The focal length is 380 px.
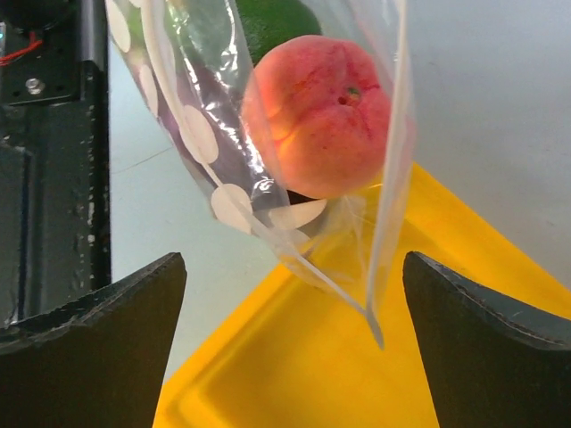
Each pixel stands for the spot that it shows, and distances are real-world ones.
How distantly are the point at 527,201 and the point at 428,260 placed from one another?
25.5 cm

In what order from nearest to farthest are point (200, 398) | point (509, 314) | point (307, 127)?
point (509, 314) < point (307, 127) < point (200, 398)

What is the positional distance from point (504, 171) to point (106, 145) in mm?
357

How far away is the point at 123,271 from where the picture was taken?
324 millimetres

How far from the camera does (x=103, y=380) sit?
86mm

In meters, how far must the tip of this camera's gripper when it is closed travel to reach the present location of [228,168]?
0.059

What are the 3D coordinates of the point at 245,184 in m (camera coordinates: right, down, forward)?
(-0.019, -0.014, 0.182)

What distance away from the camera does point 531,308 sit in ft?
0.293

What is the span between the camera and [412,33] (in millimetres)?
367

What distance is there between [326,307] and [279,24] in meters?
0.209

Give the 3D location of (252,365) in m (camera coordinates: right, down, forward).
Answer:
(-0.025, 0.118, 0.299)

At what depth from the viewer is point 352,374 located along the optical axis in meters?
0.294

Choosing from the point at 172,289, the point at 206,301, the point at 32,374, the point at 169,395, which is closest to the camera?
the point at 32,374

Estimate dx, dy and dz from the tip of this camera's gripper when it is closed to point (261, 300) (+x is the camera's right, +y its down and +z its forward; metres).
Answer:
(-0.019, 0.041, 0.113)

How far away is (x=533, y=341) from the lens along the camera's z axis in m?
0.067

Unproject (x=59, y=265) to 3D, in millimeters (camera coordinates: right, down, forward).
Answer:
(-190, 43, 325)

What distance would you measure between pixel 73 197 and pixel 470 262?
340 mm

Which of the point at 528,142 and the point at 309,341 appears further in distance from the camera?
the point at 528,142

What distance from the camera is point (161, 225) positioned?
13.10 inches

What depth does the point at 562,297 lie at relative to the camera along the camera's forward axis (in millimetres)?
253

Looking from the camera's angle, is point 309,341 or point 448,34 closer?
point 309,341

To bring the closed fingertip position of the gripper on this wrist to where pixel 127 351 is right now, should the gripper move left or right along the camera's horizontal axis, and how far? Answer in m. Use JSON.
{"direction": "left", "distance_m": 0.044}

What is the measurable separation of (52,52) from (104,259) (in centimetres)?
20.9

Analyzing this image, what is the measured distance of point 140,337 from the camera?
0.106m

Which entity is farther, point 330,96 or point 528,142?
point 528,142

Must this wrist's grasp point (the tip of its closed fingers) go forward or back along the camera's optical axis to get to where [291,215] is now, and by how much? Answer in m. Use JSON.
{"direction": "forward", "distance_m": 0.039}

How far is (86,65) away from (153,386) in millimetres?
352
